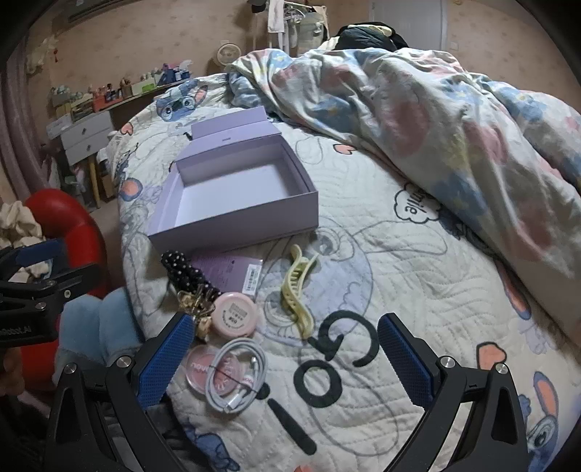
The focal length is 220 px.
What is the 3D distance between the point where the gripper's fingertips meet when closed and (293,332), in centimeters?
10.7

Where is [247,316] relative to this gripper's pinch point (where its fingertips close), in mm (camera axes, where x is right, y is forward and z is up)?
(-40, 87, -32)

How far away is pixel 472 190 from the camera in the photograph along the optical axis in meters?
0.259

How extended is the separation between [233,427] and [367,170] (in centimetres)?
44.4

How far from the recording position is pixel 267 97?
652 millimetres

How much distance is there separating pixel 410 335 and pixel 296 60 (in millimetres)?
845

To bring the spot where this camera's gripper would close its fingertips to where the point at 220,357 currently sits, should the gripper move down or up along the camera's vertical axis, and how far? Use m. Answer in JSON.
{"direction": "down", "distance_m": 0.064}

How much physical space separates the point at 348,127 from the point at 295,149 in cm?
15.4

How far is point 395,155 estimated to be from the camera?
1.233ft

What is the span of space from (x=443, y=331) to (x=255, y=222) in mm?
263

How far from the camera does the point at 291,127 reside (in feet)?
1.861

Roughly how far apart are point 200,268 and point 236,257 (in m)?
0.047

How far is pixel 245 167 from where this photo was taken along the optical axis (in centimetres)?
42.9

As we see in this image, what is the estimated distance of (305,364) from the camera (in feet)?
0.652

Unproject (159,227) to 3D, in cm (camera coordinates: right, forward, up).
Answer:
(-17.8, 27.8, 3.0)

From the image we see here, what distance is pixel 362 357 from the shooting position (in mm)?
195

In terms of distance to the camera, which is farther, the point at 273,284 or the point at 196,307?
the point at 273,284

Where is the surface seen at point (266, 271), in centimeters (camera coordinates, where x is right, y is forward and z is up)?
(-2.4, 27.1, -2.8)

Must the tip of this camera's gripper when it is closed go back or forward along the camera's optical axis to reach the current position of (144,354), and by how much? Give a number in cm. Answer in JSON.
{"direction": "back", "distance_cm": 6.2}

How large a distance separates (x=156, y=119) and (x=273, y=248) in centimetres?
78.6

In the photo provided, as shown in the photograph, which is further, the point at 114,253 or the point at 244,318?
the point at 114,253

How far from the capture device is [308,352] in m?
0.208

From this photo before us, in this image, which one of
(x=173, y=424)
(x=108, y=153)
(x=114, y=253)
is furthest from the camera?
(x=114, y=253)

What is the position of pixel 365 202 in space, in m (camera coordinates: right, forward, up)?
(0.128, 0.341, 0.074)

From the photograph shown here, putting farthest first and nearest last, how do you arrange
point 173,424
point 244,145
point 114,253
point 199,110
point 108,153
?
point 114,253 > point 199,110 > point 108,153 > point 244,145 > point 173,424

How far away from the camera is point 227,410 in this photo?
0.150m

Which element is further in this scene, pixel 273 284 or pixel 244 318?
pixel 273 284
